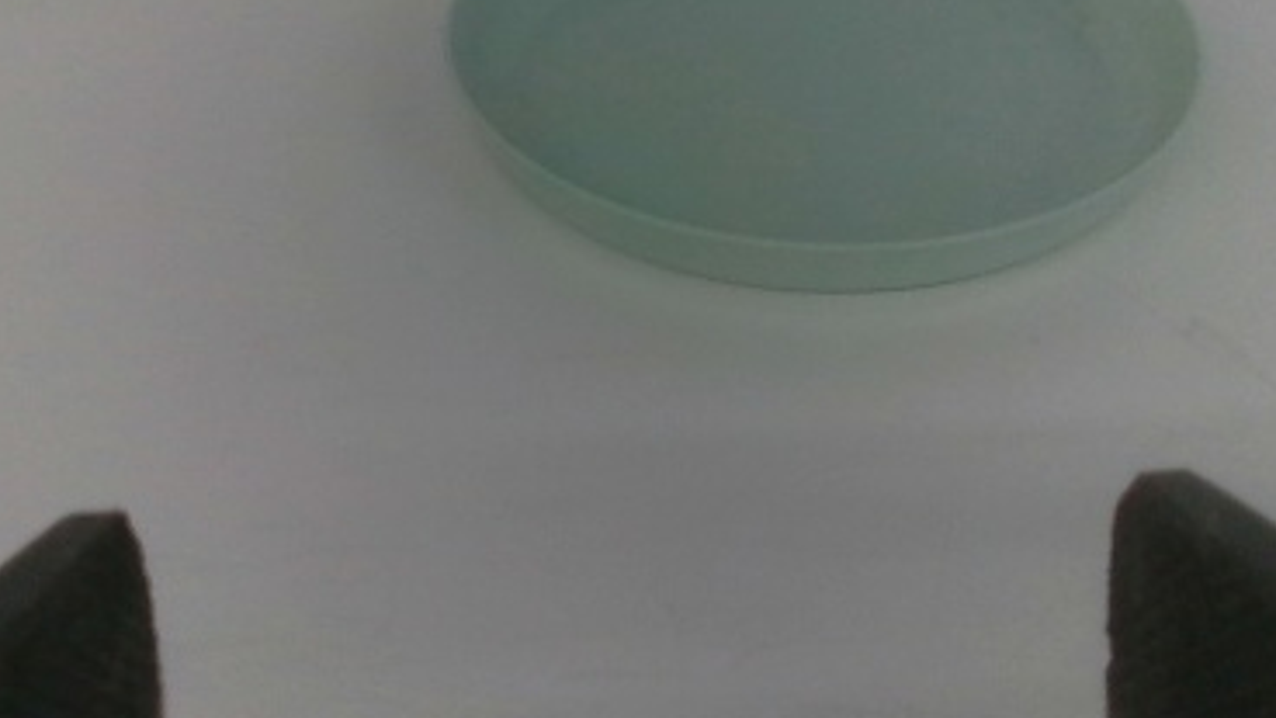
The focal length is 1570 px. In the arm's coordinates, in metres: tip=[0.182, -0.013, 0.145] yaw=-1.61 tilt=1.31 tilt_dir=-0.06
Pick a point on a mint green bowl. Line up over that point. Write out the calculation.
Mint green bowl: pixel (823, 64)
Spot straight below the gripper: below the image
Gap right in the image ≈ 0.062 m
Gap up in the image ≈ 0.279 m
Image right, in the arm's axes = (cos(yaw), sin(yaw)) = (cos(-1.61), sin(-1.61)) = (-0.039, -0.999)
Image up, in the arm's axes = (-sin(yaw), cos(yaw)) = (0.999, -0.039)
Move = gap right × image right + gap up × image up = 0.062 × (-0.039, -0.999) + 0.279 × (0.999, -0.039) = (0.276, -0.073) m
New position = tip + move = (0.182, -0.013) + (0.276, -0.073) = (0.458, -0.086) m
Distance to move = √(0.276² + (-0.073)²) = 0.285 m
Already lined up (within 0.02 m)? 0.285 ≥ 0.02, so no
